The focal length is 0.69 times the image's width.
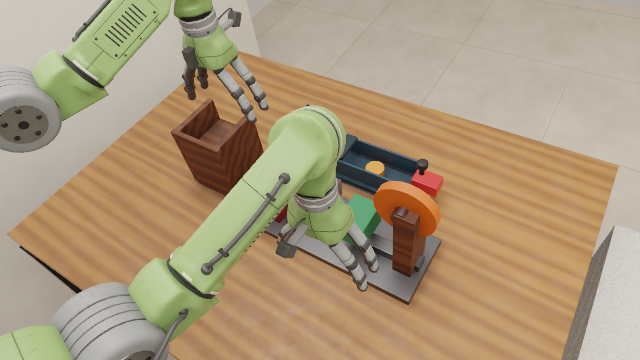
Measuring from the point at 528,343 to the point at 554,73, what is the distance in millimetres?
1987

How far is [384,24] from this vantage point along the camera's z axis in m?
2.844

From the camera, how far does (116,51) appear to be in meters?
0.636

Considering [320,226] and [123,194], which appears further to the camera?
[123,194]

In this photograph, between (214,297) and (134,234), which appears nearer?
(214,297)

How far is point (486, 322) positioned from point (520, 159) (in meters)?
0.426

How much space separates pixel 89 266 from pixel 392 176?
0.725 meters

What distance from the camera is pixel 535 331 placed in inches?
32.04

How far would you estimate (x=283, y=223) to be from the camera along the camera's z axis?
1011 millimetres

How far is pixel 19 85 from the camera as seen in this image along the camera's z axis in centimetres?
59.0

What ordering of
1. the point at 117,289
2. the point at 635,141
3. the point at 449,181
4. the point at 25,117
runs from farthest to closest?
1. the point at 635,141
2. the point at 449,181
3. the point at 25,117
4. the point at 117,289

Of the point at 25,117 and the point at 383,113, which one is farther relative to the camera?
the point at 383,113

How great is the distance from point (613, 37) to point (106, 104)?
262.2cm

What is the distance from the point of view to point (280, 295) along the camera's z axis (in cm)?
91.6

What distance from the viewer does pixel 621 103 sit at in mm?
2179

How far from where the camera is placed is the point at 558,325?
81.6cm

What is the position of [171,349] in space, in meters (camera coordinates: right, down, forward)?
(-0.289, 0.329, 0.870)

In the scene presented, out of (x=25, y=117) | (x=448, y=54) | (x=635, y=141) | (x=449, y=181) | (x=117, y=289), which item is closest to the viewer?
(x=117, y=289)

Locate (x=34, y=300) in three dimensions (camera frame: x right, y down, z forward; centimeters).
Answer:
(-105.1, 44.3, 164.8)

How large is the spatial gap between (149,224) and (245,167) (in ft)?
0.888

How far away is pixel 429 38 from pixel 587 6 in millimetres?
985

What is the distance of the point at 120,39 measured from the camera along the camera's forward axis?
63.2 centimetres

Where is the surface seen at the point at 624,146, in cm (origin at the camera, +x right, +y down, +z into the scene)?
(136.7, -15.0, 201.1)
